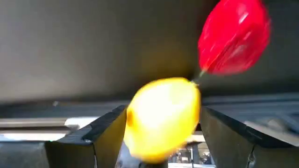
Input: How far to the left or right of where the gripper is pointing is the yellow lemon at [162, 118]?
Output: left 0.3 cm
